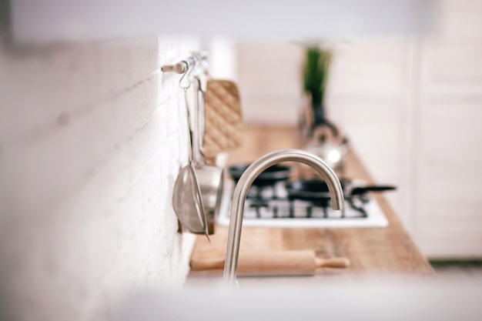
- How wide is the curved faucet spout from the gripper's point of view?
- 0.20 m.
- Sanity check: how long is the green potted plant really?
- 0.40 m.
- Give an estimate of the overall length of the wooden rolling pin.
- 0.38 m.
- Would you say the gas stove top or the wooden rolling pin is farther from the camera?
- The gas stove top.
